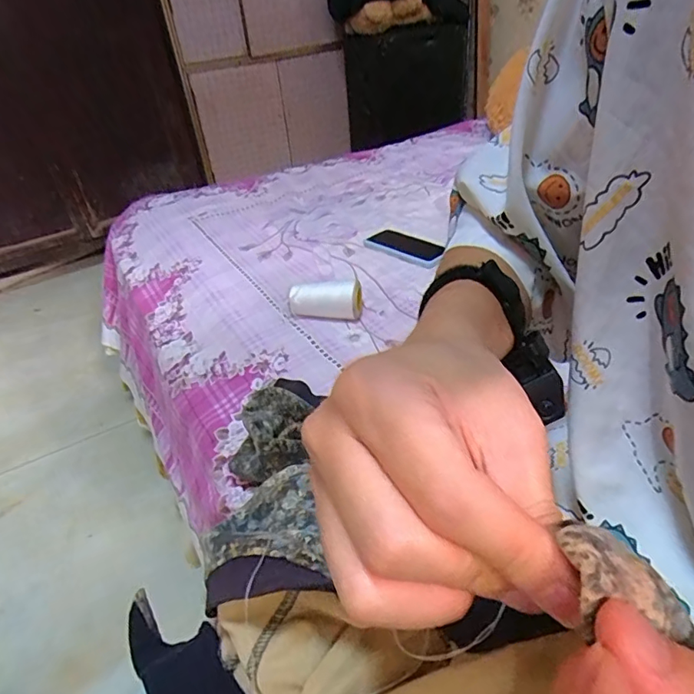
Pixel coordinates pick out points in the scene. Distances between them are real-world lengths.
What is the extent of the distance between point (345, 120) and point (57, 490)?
2.07 metres

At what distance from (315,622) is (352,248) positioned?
2.498 ft

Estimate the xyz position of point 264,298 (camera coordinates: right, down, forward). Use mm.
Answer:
(-138, -81, 829)

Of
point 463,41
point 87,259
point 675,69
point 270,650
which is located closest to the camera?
point 675,69

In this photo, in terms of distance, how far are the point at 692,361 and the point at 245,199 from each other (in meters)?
1.07

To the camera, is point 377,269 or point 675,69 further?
point 377,269

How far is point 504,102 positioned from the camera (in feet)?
4.38

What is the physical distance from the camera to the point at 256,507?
447mm

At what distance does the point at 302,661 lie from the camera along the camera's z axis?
28.4 centimetres

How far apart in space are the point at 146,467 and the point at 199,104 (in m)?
1.42

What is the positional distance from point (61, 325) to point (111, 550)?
0.89m

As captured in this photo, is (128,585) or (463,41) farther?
(463,41)

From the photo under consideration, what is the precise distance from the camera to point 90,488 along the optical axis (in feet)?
3.61

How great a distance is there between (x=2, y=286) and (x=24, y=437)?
833mm

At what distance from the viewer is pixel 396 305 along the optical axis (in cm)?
79.0

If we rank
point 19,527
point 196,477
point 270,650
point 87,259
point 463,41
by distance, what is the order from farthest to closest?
point 463,41, point 87,259, point 19,527, point 196,477, point 270,650

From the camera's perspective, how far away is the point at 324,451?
0.508 feet

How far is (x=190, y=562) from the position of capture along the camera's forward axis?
0.78 m

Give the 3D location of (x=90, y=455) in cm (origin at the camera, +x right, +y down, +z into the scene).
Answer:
(-60.6, 25.6, 117.0)

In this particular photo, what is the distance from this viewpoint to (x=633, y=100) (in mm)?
246

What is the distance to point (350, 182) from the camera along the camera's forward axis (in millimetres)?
1243

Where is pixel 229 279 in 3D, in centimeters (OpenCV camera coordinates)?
(-20.7, -12.0, 87.5)

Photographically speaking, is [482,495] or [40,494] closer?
[482,495]
